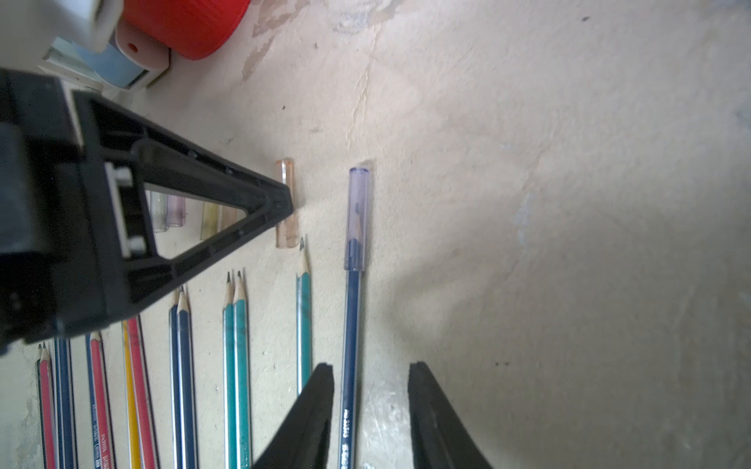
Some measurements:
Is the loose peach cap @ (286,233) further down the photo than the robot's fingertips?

No

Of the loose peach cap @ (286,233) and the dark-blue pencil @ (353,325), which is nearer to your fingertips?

The dark-blue pencil

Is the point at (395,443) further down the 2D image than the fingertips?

Yes

